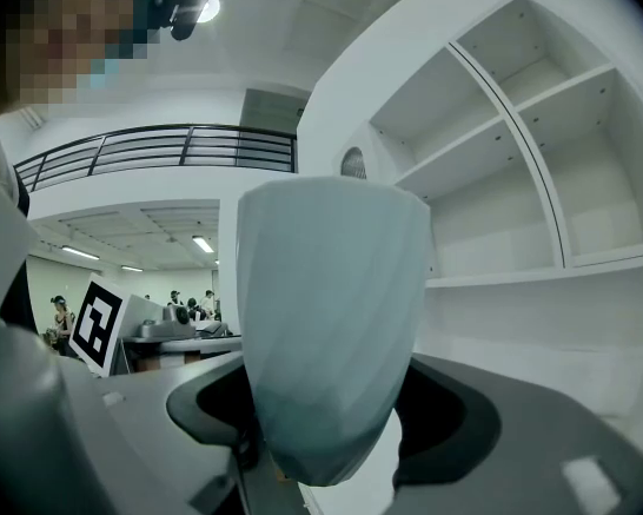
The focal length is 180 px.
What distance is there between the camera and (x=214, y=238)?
3.59 metres

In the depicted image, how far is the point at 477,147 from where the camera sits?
0.30 metres

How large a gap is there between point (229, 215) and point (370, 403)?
2.29 metres

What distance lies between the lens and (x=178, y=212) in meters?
2.34

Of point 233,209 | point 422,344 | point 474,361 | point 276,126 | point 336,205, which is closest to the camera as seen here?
point 336,205

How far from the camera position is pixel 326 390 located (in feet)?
0.19

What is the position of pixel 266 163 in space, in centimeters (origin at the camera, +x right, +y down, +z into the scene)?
(-84.7, -144.8, 253.9)

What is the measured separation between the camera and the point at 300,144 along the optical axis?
92.52 inches

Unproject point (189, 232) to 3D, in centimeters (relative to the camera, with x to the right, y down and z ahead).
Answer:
(-265.4, -52.2, 314.5)

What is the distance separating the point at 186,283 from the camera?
14.757 ft

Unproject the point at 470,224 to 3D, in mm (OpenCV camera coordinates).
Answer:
(491, -117, 477)

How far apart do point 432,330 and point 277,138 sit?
10.931 ft

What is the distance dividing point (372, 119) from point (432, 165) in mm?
352

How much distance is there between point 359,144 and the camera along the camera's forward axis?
0.63 metres

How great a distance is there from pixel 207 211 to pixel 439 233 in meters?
2.89

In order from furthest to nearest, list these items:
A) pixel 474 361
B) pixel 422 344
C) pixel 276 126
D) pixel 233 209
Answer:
1. pixel 276 126
2. pixel 233 209
3. pixel 422 344
4. pixel 474 361

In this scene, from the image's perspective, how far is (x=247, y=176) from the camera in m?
2.17

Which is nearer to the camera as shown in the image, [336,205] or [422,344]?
[336,205]

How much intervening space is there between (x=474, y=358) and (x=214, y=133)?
362.4cm

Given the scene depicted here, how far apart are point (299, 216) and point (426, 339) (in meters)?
0.75

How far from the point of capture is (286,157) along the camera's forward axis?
2661 mm

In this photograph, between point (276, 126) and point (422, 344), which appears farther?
point (276, 126)
